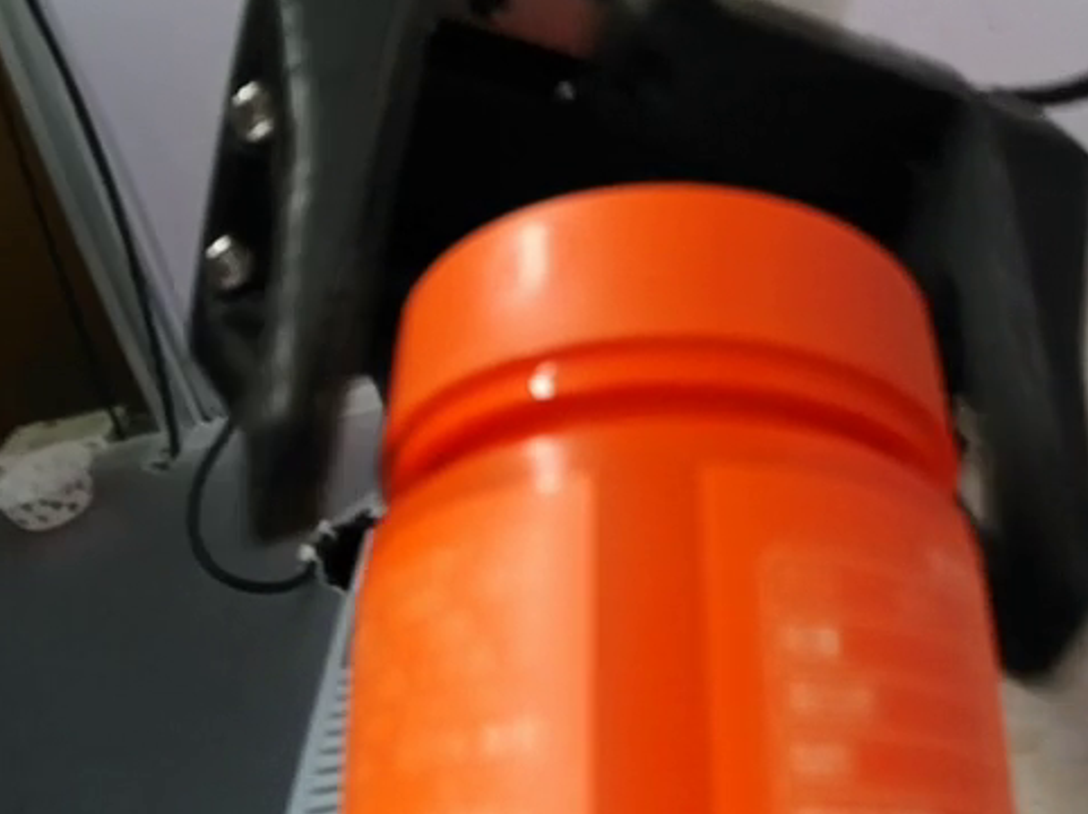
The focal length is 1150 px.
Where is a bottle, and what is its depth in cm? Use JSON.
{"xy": [677, 656], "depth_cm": 6.7}
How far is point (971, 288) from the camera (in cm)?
14.7
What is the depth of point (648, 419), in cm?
7.6
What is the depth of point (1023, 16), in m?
0.698
